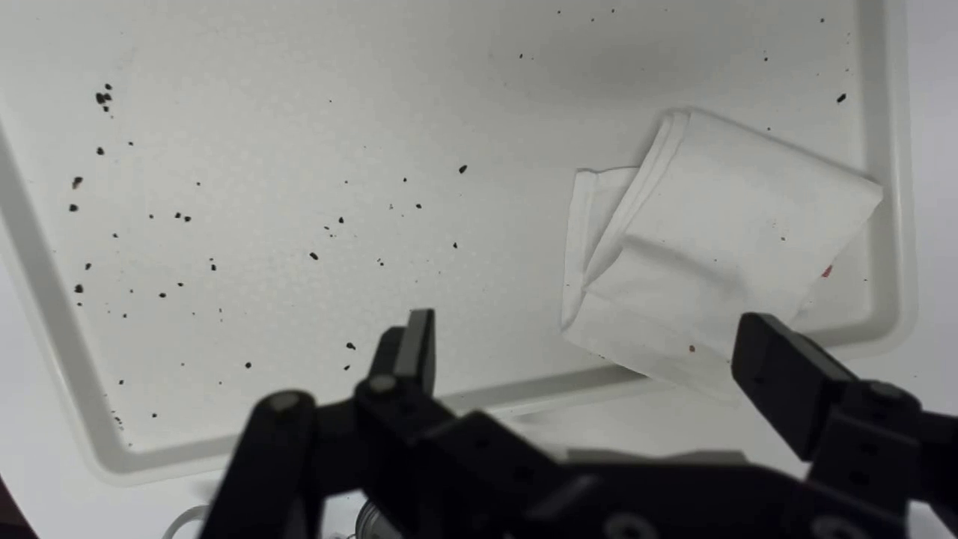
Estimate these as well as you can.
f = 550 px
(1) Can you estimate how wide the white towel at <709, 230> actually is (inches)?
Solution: 7.2 inches
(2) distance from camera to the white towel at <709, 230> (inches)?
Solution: 15.6 inches
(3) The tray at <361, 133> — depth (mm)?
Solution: 398 millimetres
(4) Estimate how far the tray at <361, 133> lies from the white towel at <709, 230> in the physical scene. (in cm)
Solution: 26.1 centimetres
